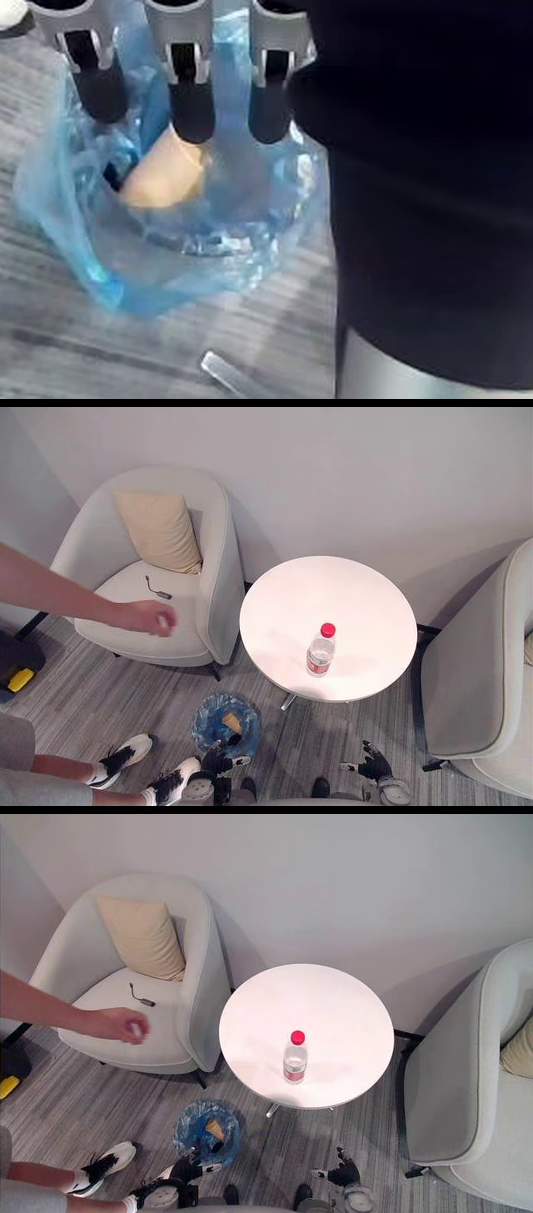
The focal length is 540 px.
Operator: camera to the point at (332, 116) distance pls
In cm, please.
Robot: 6.7 centimeters
Operator: The point at (229, 332) is how far from the point at (271, 348)? In cm, please.
Robot: 6.7 centimeters
Operator: Is the point at (271, 348) in front of the point at (348, 13), as seen from the camera?
Robot: No
